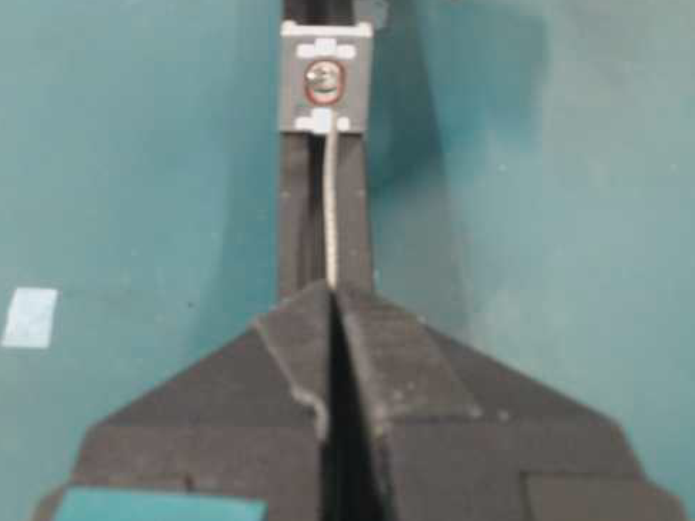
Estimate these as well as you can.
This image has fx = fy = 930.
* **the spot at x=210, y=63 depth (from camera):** 11 inches
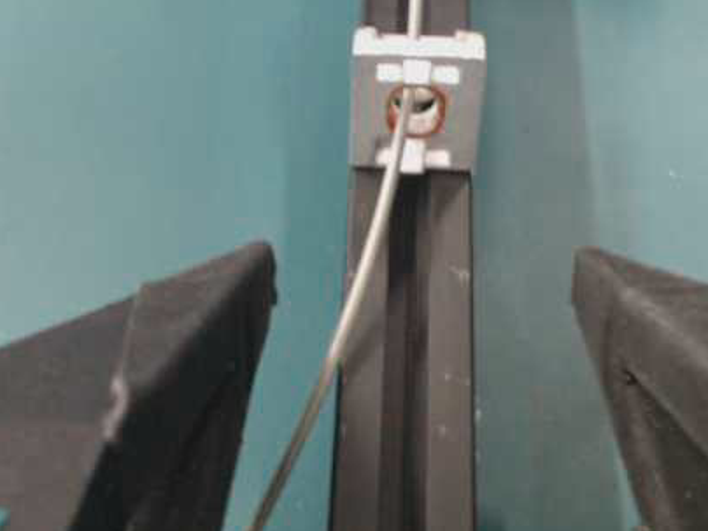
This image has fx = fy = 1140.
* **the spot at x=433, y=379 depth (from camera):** 6 inches
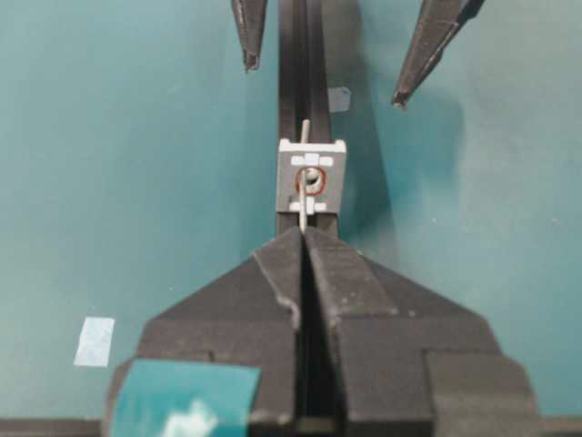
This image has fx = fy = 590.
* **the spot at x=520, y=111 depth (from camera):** 11 inches
